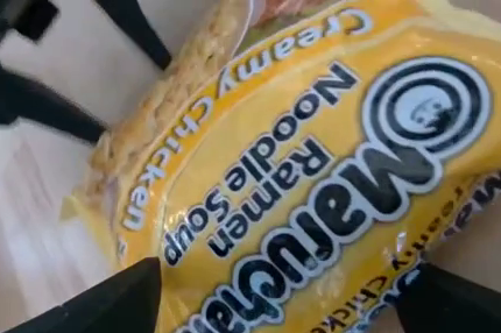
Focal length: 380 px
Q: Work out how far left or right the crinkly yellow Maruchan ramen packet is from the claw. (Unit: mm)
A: 9 millimeters right
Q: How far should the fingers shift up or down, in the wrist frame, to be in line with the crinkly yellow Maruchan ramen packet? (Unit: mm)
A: 46 millimeters up
